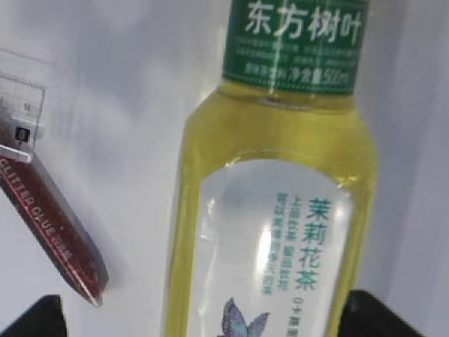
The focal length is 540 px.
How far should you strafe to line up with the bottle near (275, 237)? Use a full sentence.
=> Laterally, the bottle near (275, 237) lies away from the gripper tips by 2.2 cm to the right.
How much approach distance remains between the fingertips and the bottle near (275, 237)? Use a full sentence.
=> The fingertips would draw level with the bottle near (275, 237) after a forward move of 3.4 cm.
